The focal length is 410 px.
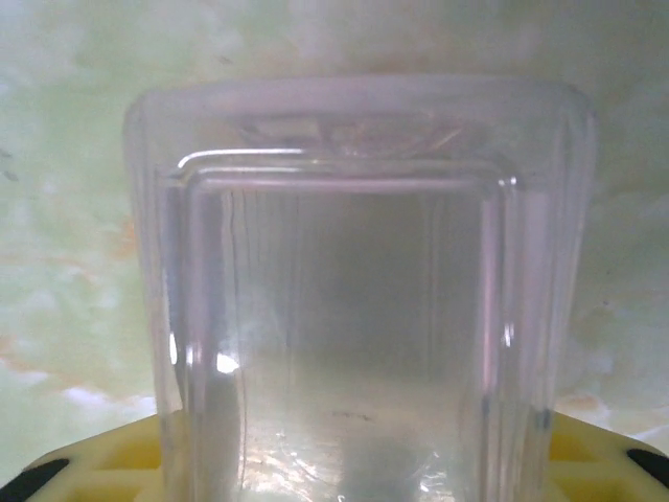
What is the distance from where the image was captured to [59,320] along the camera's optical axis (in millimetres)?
139

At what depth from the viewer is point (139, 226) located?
0.134m

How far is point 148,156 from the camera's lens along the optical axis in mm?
133

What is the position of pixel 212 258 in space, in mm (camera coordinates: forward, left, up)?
(132, 40, -2)

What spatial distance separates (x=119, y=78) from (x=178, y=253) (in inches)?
2.41

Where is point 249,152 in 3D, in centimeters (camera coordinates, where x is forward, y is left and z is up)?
(12.8, 2.8, 3.1)

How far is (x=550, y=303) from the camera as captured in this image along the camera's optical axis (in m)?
0.119

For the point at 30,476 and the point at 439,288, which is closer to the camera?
the point at 30,476

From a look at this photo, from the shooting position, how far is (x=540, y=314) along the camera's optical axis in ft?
0.391

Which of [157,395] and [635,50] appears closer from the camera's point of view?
[635,50]

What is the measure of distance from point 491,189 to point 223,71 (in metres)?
0.091

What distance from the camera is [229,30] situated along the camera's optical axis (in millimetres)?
128

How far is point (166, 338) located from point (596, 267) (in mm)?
134

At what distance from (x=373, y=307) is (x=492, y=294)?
3.6 centimetres

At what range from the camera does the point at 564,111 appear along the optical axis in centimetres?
11.6

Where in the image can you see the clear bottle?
(355, 293)

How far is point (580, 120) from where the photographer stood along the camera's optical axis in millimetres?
115

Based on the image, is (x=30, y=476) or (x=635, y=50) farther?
(x=635, y=50)
